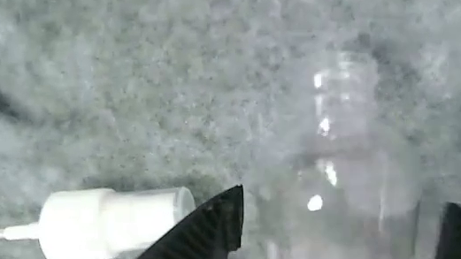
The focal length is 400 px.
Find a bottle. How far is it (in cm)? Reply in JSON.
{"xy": [338, 197], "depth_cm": 12.9}
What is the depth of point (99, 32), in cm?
11.5
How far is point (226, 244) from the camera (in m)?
0.114
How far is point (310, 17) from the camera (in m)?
0.112
